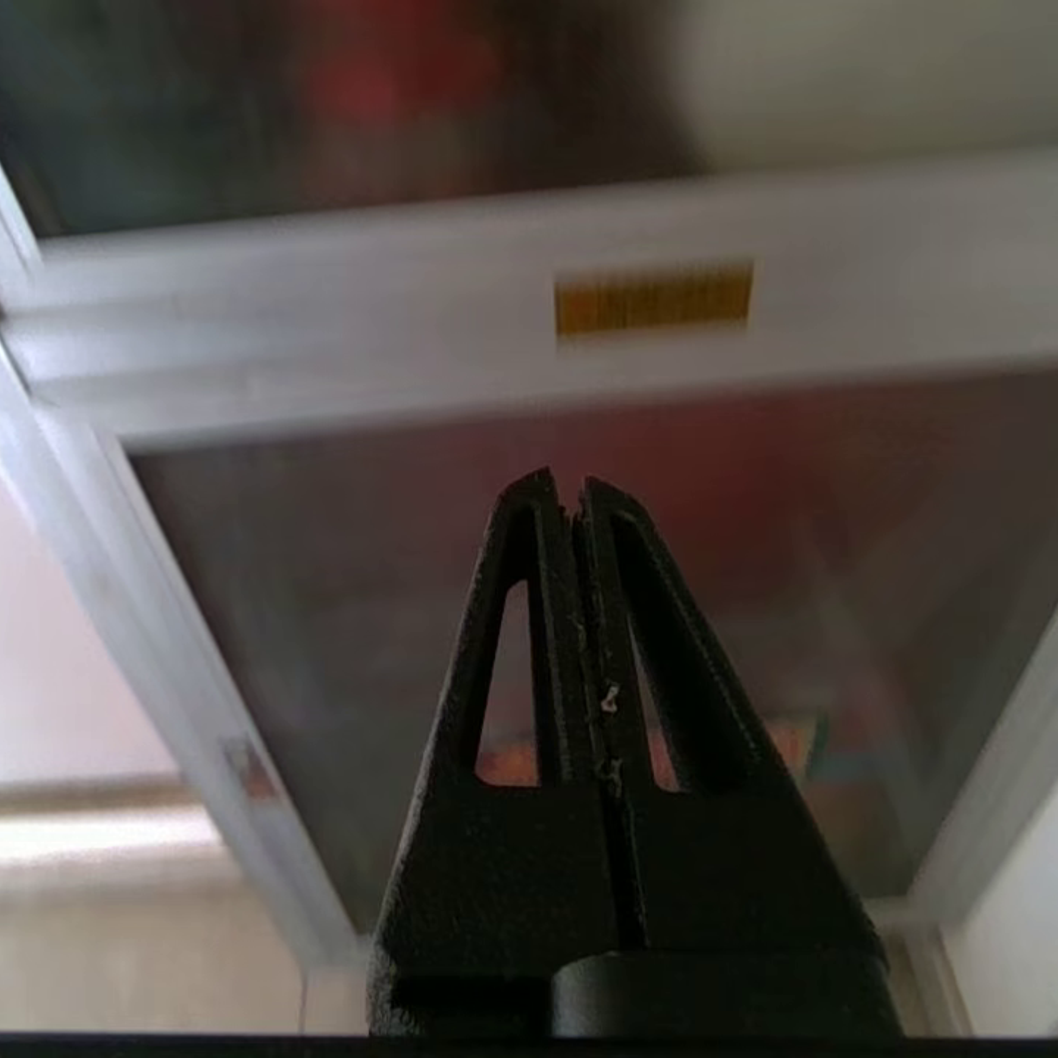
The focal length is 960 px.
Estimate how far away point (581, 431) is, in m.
0.502
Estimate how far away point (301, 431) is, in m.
0.502
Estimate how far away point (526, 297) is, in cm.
44.6
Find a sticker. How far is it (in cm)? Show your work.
Location: (695, 296)
Edge pixels: (555, 307), (749, 294)
Size in pixels = √((749 − 555)² + (307 − 294)²) = 194 px
Actual size ≈ 9.0 cm
Distance = focal length × actual size / size in pixels = 960 × 9.0 / 194 = 44.5 cm
